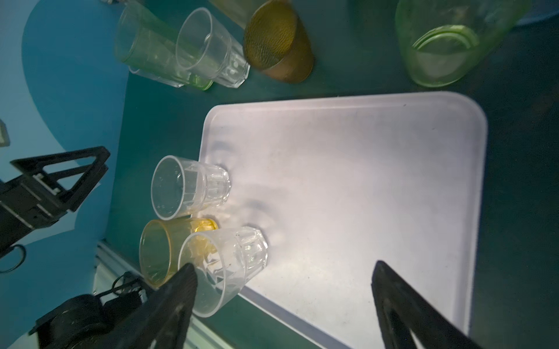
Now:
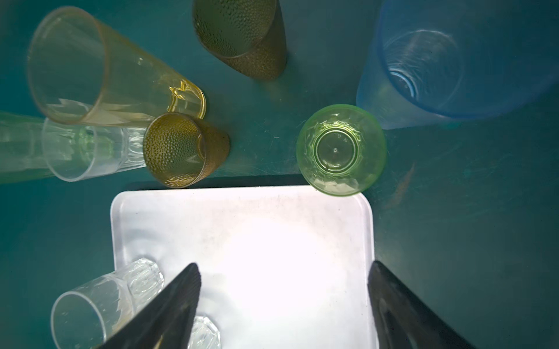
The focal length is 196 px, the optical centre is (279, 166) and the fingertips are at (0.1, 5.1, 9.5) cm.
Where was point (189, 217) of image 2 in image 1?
[263, 131]
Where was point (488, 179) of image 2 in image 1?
out of view
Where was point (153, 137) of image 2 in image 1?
[254, 33]
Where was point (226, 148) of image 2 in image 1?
[309, 64]
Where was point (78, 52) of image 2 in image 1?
out of view
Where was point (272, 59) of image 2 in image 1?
out of view
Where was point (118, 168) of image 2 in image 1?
[218, 75]
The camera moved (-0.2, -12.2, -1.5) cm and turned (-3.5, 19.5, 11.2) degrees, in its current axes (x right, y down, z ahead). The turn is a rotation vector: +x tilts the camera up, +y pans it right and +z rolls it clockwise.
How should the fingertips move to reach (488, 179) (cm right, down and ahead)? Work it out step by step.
Same point in image 1: out of view, so can't triangulate
Depth ≈ 21.0 cm
Right of the camera = (x - centre x) × depth / focal length = (488 - 279) × 21.0 / 196 = 22.4 cm
Down from the camera = (y - centre y) × depth / focal length = (179 - 166) × 21.0 / 196 = 1.4 cm
Offset = (right, down, depth) - fingertips = (22.4, 1.4, 21.0) - (0.1, 5.1, 9.5) = (22.3, -3.7, 11.5) cm
Between the fingers? no
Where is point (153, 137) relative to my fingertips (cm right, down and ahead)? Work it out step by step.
Same point in image 1: (254, 33)
Lens distortion: small
Without the rotation = (254, 33) rotated by (3.5, -19.5, -11.2) degrees = (144, 10)
Parallax in y = 10 - 137 = -127 px
Pixels from centre = 10 - 166 = -156 px
Depth = (focal length × move down - pixels from centre × move ahead) / parallax = (196 × (-12.2) - (-156) × (-1.5)) / (-127) = (-2391.2 - 234) / (-127) = -2625.2 / (-127) = 20.7 cm
Right of the camera ≈ -13.3 cm
Down from the camera ≈ -2.8 cm
Offset = (right, down, depth) - fingertips = (-13.3, -2.8, 20.7) - (0.1, 5.1, 9.5) = (-13.4, -7.9, 11.2) cm
Between the fingers? no
